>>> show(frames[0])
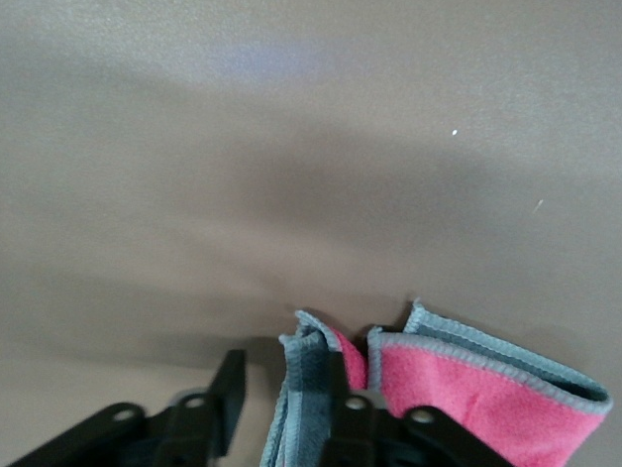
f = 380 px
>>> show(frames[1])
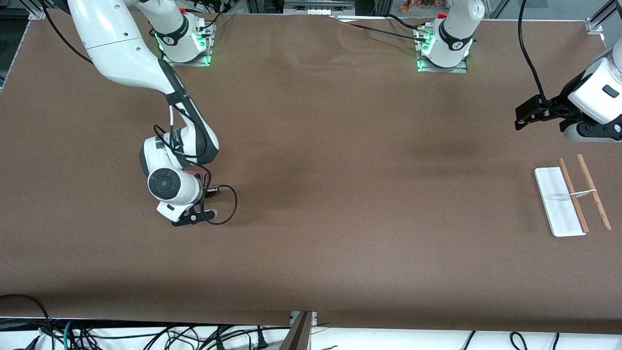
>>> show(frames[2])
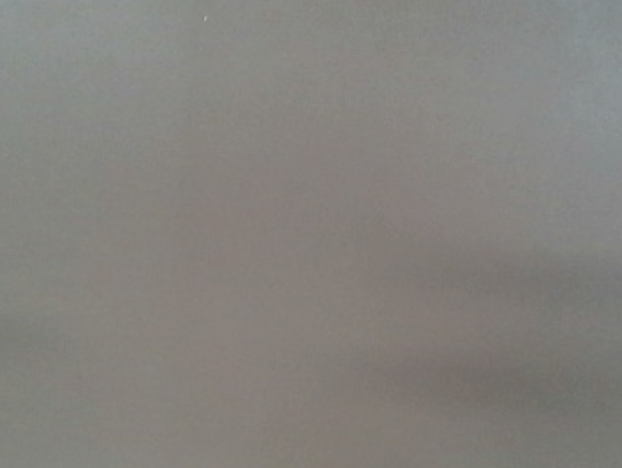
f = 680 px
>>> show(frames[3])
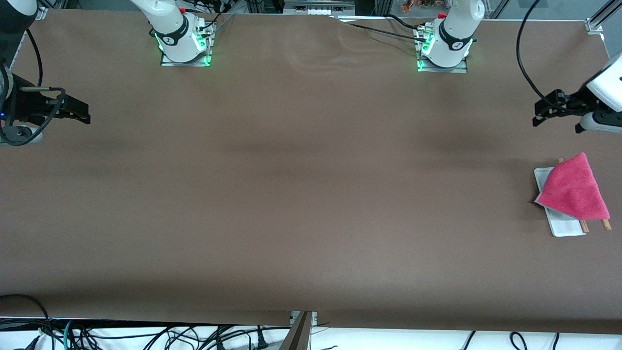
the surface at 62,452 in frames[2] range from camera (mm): 597
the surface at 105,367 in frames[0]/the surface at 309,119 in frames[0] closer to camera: surface at 309,119 in frames[0]
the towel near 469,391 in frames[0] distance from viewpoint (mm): 180
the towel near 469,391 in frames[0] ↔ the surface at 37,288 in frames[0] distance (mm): 196
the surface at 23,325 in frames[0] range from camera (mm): 161
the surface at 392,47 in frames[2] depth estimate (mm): 541
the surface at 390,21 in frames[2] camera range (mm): 538
